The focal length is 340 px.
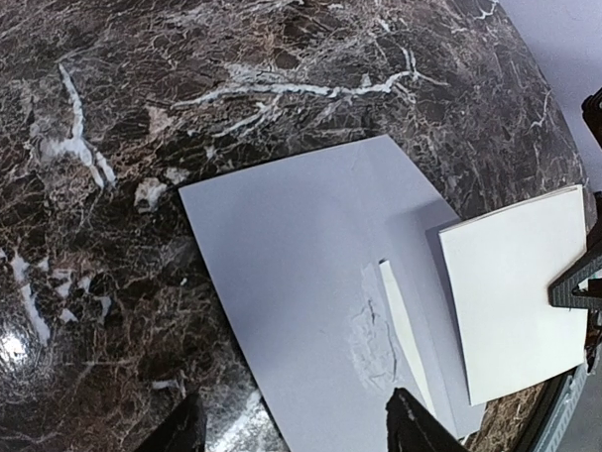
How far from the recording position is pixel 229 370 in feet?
0.456

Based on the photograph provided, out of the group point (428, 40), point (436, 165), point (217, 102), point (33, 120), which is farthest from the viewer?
point (428, 40)

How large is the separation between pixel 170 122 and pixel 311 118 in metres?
0.078

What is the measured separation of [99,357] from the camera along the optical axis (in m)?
0.115

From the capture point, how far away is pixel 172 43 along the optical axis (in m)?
0.154

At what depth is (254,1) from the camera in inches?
7.22

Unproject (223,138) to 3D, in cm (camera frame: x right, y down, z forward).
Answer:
(-3.7, -4.2, 15.8)

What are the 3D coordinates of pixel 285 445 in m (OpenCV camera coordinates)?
(-0.007, 0.107, 0.143)

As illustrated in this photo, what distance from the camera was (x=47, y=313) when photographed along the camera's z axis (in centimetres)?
10.8

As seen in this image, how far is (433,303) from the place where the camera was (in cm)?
19.9

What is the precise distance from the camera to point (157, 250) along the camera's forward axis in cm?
13.5

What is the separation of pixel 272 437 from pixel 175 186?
0.126 m

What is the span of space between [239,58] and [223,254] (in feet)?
0.352

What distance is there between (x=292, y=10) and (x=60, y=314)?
0.219 meters

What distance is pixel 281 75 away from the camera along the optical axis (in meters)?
0.181

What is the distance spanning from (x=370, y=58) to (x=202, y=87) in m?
0.126

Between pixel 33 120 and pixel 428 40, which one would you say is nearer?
pixel 33 120

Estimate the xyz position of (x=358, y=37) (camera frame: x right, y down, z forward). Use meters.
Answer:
(0.043, -0.137, 0.219)

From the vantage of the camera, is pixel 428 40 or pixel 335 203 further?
pixel 428 40

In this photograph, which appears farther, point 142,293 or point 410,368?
point 410,368

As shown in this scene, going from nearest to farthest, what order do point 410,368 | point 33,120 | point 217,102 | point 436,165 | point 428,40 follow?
point 33,120 → point 217,102 → point 410,368 → point 436,165 → point 428,40

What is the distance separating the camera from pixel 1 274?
0.101m

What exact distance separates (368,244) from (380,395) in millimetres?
85
